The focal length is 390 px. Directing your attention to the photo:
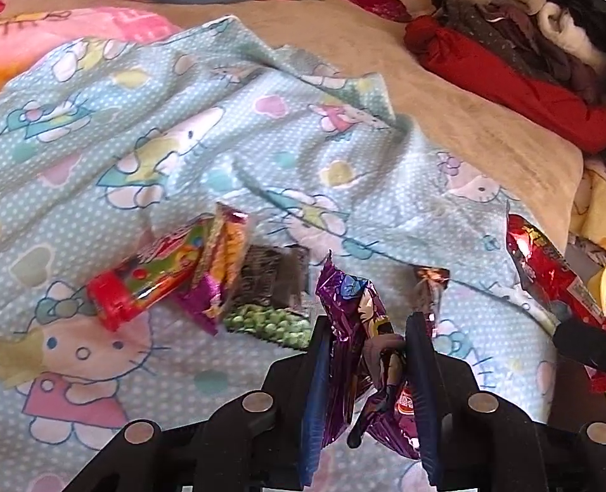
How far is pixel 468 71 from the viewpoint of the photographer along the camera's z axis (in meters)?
0.69

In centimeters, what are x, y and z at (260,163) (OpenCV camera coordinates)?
(-3.6, -6.6, 31.3)

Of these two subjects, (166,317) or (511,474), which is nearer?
(511,474)

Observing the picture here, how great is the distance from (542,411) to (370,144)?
0.30 metres

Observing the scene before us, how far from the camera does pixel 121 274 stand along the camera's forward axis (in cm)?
19.3

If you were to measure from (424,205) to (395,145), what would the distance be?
8.1cm

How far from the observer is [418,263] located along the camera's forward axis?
0.29m

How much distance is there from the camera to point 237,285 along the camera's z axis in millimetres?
217

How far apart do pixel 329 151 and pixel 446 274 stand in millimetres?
159

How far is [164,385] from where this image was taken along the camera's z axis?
0.18 m

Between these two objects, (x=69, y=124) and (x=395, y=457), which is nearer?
(x=395, y=457)

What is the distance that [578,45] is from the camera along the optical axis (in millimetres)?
682

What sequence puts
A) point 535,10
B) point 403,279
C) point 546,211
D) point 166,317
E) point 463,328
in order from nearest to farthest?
point 166,317, point 463,328, point 403,279, point 546,211, point 535,10

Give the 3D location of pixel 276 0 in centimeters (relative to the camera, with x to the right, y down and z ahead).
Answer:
(-8.7, -59.4, 81.7)

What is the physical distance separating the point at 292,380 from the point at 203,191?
215mm

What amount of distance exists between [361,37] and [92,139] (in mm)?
666

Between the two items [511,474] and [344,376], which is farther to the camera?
[344,376]

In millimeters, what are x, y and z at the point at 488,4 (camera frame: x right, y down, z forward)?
(420, -582, 724)

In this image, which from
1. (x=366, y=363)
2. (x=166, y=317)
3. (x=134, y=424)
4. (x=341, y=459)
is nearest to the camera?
(x=134, y=424)

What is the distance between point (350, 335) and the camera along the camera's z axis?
0.375ft

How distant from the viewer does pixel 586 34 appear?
667mm

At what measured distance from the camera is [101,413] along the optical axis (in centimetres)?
15.8

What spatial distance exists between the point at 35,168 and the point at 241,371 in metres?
0.23
